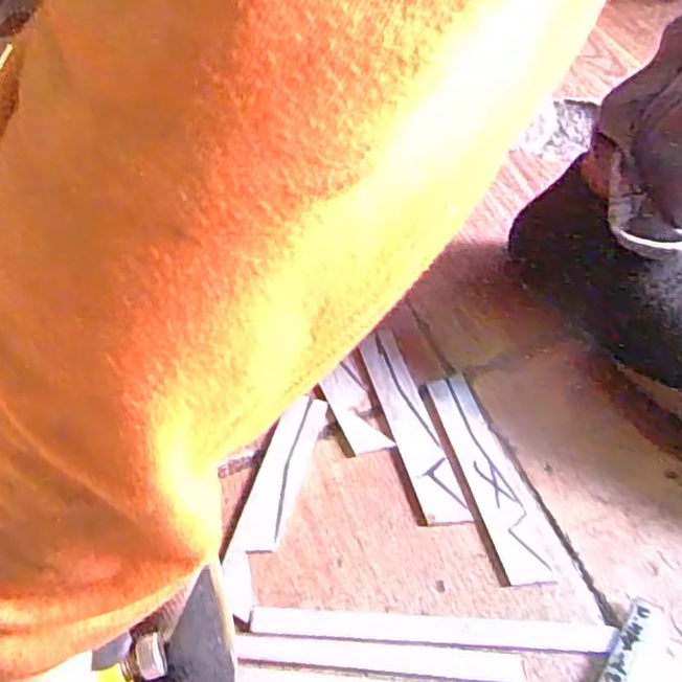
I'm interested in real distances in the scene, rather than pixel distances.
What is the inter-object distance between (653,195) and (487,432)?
159mm

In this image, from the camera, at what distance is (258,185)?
100 millimetres

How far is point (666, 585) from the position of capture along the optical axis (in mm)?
367

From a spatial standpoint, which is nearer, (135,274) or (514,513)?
(135,274)

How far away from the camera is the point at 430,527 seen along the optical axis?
1.273ft

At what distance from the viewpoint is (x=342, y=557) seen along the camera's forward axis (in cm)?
38.0

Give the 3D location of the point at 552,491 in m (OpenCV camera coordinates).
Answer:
(0.120, 0.085, 0.400)

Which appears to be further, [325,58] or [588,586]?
[588,586]

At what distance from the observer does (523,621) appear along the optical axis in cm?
35.9

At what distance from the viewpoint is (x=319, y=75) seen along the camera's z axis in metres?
0.09

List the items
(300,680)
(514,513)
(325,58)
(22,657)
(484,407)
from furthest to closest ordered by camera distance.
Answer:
(484,407) → (514,513) → (300,680) → (22,657) → (325,58)

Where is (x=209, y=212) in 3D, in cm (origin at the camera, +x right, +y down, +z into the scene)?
(-1.9, -1.8, 10.2)

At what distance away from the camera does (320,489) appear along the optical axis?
0.40 meters

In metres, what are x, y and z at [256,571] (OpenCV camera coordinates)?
(-0.045, 0.124, 0.379)

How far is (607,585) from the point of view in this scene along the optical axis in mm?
367

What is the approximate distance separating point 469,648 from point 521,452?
4.52 inches

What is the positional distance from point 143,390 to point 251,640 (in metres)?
0.27

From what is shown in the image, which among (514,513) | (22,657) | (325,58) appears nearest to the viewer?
(325,58)

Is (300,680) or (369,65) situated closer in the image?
(369,65)

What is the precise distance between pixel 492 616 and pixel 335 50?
335 millimetres

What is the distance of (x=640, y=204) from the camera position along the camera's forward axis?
0.35 m

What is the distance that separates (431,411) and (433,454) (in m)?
0.03

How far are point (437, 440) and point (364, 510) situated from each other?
0.199ft
